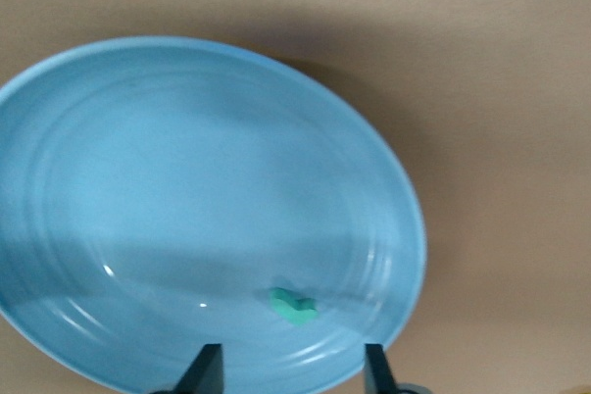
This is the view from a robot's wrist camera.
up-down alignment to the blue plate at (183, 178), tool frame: up: 8 centimeters
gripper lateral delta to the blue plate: left: 5 centimeters
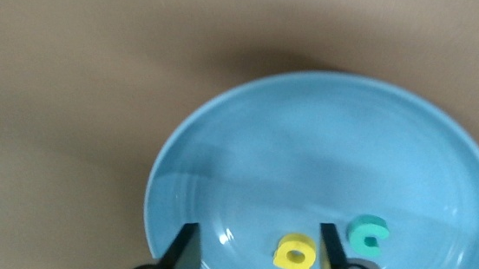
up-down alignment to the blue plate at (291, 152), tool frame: up: 4 centimeters
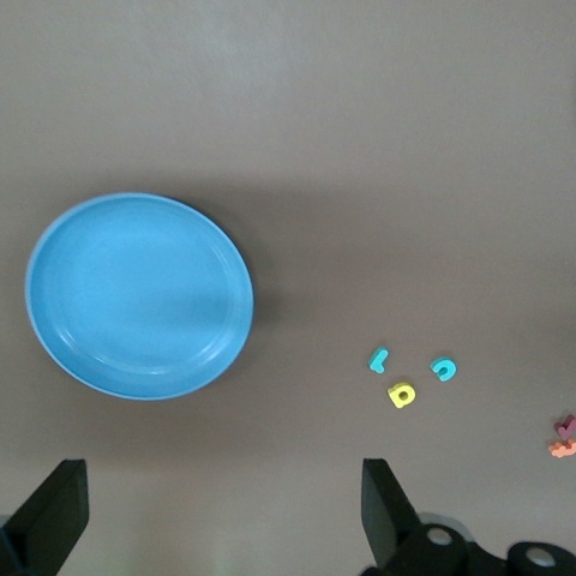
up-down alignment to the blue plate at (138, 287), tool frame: up: 4 centimeters
